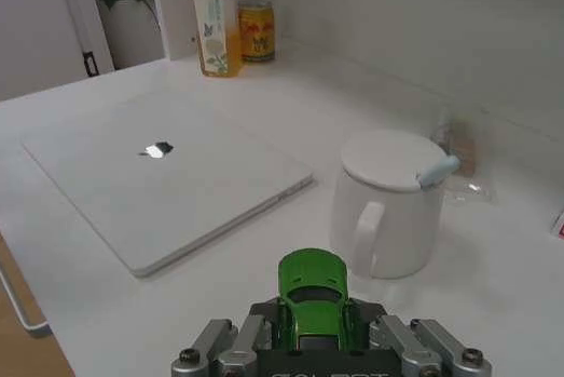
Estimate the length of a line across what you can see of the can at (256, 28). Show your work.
Physical size ≈ 9.4 cm
Endpoints: (255, 0), (259, 61)
Apparent size = √((259 - 255)² + (61 - 0)²) = 61 px
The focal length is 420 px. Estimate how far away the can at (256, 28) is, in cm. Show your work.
Distance from the camera = focal length × physical size / apparent size = 420 × 9.4 / 61 = 64.7 cm
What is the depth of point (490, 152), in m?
0.505
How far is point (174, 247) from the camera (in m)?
0.368
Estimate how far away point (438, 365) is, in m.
0.121
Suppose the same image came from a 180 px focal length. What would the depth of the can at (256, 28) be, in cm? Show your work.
Distance from the camera = focal length × physical size / apparent size = 180 × 9.4 / 61 = 27.7 cm
